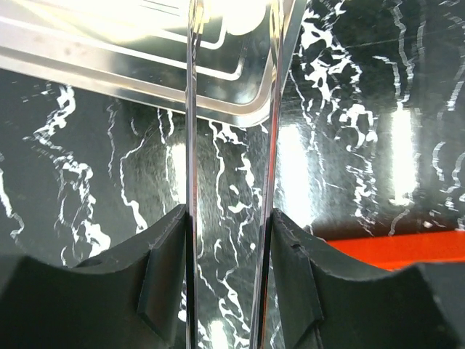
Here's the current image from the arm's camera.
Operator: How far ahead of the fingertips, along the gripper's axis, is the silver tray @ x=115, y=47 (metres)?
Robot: 0.181 meters forward.
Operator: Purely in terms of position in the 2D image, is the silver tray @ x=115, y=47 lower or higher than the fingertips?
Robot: In the 2D image, the silver tray @ x=115, y=47 appears higher than the fingertips.
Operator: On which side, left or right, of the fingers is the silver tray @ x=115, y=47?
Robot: Going by the photo, left.
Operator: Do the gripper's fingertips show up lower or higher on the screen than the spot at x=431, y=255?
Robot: In the photo, the gripper's fingertips appear higher than the spot at x=431, y=255.
